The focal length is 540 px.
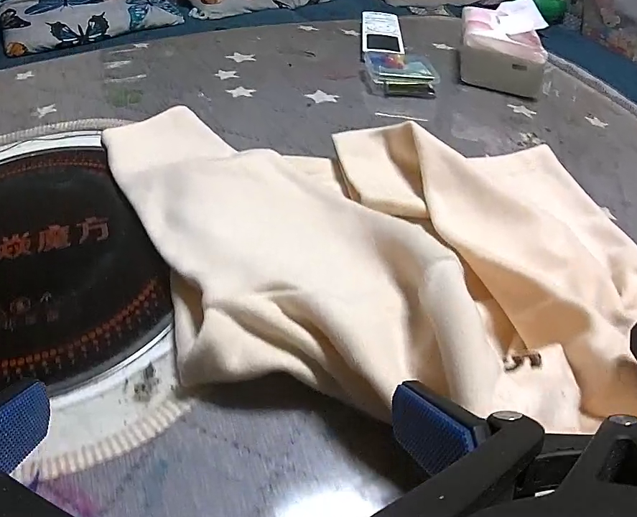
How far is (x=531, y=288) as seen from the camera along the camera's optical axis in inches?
8.70

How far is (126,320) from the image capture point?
247 millimetres

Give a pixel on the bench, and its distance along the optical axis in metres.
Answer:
(289, 87), 0.454 metres

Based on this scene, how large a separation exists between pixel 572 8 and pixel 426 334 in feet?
7.349

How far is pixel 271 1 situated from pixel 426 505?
77.19 inches

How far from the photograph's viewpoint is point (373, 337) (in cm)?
19.8

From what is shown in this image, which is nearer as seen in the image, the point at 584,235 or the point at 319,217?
the point at 319,217

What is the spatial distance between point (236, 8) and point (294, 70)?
142.5cm

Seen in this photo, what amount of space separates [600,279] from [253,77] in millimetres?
348

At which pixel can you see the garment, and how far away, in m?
(363, 266), 0.239 m

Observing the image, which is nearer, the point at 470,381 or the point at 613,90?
the point at 470,381

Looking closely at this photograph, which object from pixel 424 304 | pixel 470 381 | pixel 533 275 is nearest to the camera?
pixel 470 381

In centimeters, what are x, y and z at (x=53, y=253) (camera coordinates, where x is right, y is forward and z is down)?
(-15.0, 27.8, -0.2)

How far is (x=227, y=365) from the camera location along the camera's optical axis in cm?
20.2

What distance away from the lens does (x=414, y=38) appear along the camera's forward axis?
59.6 cm

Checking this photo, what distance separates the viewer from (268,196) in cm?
28.8

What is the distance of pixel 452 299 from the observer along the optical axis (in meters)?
0.186

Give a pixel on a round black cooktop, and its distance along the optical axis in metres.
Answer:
[11,281], 0.259 metres

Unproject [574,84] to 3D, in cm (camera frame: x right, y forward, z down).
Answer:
(30.2, 54.2, -19.4)

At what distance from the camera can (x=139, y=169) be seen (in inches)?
13.10
